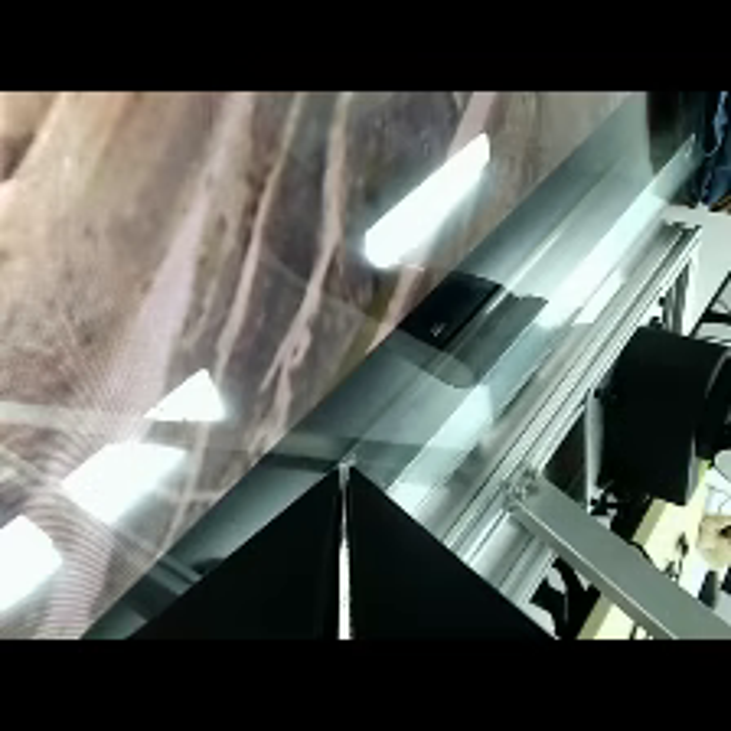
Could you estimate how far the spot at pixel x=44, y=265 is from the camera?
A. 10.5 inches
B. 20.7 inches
A. 10.5 inches

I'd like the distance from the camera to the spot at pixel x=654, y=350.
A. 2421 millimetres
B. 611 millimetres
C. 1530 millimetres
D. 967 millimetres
B. 611 millimetres

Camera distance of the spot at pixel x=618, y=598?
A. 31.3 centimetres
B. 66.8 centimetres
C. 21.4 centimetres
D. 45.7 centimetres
D. 45.7 centimetres

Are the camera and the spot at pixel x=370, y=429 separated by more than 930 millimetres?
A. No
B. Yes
A. No

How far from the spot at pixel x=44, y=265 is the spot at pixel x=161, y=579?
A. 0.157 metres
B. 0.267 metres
A. 0.157 metres

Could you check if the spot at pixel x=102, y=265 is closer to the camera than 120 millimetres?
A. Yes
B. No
B. No

